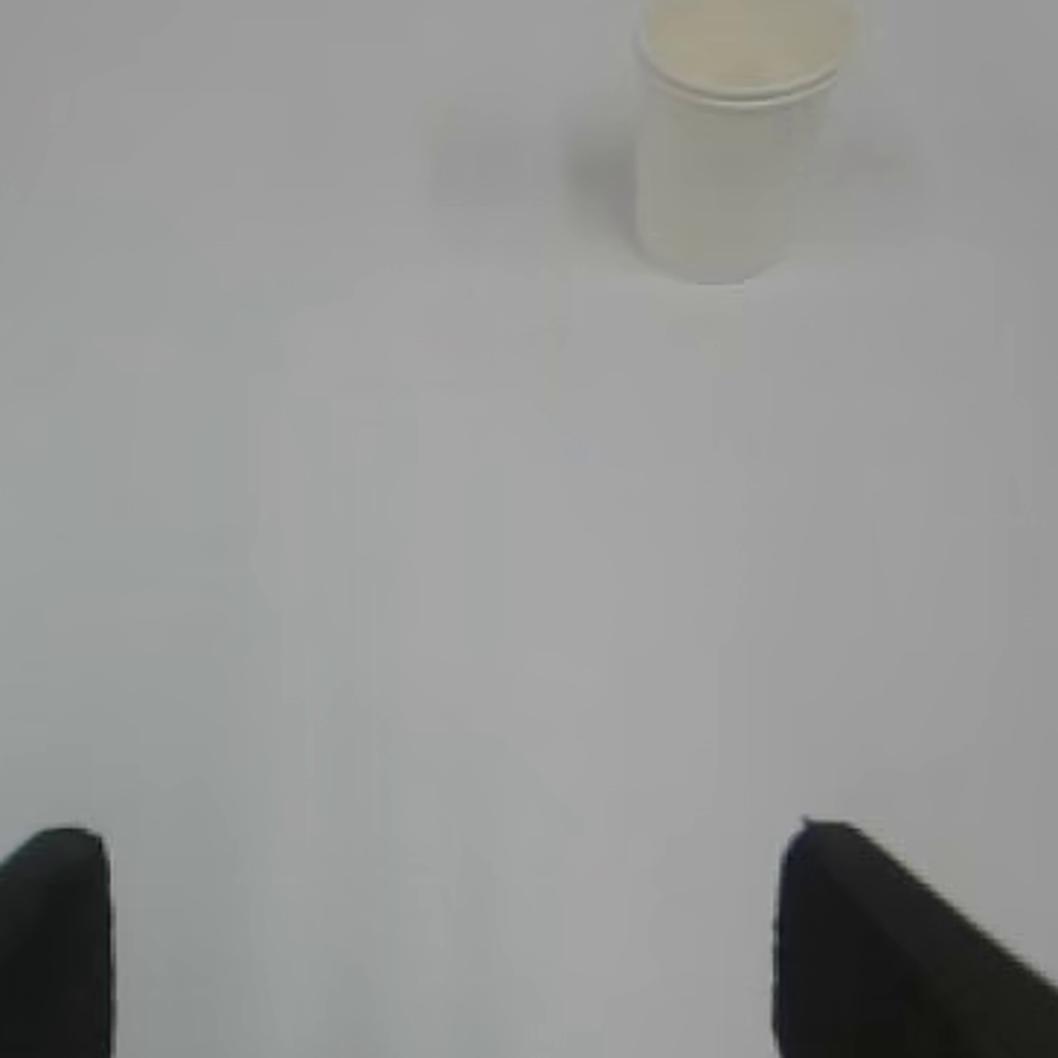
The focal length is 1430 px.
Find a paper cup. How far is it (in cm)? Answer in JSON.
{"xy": [739, 50], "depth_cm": 48.0}
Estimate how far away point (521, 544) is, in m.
0.43
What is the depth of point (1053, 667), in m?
0.41
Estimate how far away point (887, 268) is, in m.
0.52
